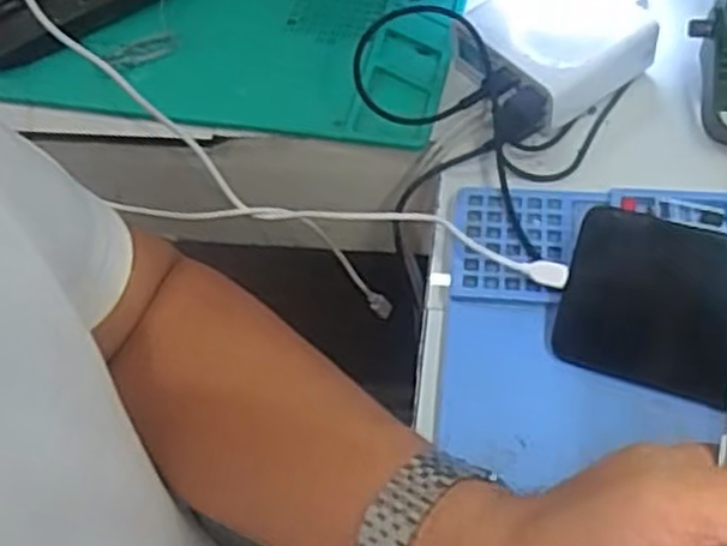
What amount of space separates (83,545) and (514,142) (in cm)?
30.7

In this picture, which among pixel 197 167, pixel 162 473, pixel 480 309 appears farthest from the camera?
pixel 197 167

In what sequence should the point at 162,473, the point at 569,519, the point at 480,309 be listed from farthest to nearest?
1. the point at 480,309
2. the point at 162,473
3. the point at 569,519

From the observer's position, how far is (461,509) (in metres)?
0.300

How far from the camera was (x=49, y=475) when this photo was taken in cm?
29.9

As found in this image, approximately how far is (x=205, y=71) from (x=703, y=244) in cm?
32.5

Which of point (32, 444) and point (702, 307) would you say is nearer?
point (32, 444)

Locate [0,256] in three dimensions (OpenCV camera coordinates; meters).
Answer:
(-0.115, -0.006, 0.283)

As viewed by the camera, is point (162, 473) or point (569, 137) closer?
point (162, 473)

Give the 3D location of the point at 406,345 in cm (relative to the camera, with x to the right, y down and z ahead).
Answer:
(3.0, 4.9, 60.7)

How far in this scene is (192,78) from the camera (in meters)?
0.556

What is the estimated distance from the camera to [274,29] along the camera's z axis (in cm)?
57.3

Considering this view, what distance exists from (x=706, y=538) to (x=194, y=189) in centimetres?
39.4

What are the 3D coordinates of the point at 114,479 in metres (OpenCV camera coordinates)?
(-0.094, 0.078, 0.343)

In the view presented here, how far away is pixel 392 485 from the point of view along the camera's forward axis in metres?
0.321

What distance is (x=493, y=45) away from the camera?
0.504 metres

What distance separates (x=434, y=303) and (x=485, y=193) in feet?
0.223

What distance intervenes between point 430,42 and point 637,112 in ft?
0.442

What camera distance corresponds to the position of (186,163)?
55.0 cm

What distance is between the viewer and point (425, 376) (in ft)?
1.451

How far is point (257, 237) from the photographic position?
60.8cm

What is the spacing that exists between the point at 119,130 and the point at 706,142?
35.2 cm

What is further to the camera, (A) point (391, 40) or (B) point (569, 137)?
(A) point (391, 40)
